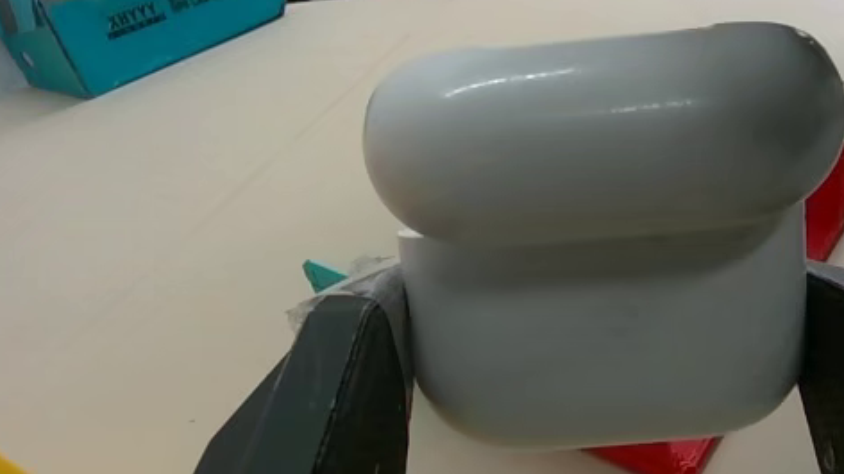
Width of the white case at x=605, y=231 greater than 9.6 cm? no
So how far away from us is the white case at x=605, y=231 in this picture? 3.0 in
